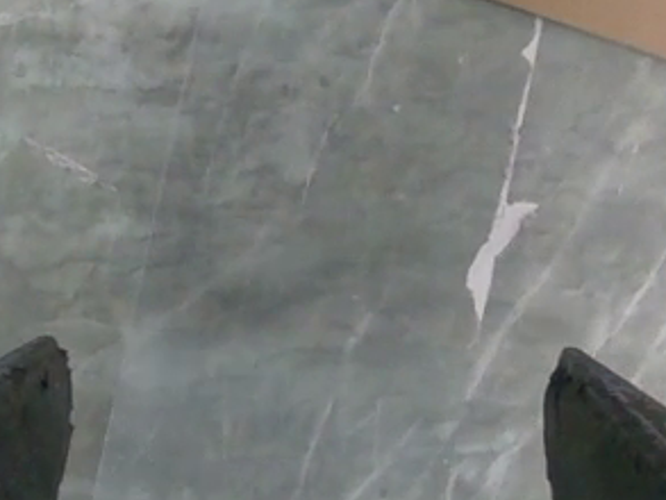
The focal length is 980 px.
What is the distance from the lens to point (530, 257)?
0.823 feet

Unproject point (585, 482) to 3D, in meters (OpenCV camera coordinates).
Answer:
(0.030, 0.028, 0.118)

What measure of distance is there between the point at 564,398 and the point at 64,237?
4.77 inches

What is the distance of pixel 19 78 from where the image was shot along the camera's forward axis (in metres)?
0.200

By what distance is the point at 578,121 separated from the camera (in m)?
0.247

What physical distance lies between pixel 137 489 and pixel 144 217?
64 millimetres

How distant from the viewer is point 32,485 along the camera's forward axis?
12.7 cm

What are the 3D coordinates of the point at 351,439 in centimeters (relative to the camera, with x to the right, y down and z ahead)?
(0.5, 4.7, 24.5)

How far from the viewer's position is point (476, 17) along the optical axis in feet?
0.757

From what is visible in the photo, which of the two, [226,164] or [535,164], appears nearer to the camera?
[226,164]

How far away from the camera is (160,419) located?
22.6cm

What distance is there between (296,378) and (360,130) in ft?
0.199

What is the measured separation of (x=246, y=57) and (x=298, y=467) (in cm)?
9.9

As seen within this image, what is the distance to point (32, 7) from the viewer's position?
7.78 inches

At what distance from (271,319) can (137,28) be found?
0.237 feet

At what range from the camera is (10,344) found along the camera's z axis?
21.1 centimetres

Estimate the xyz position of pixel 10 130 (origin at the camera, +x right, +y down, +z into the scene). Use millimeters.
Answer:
(-66, -24, 201)

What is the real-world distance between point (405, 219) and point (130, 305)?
0.222 feet

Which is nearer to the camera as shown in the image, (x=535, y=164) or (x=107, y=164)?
(x=107, y=164)

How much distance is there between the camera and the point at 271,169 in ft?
0.729

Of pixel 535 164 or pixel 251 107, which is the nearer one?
pixel 251 107
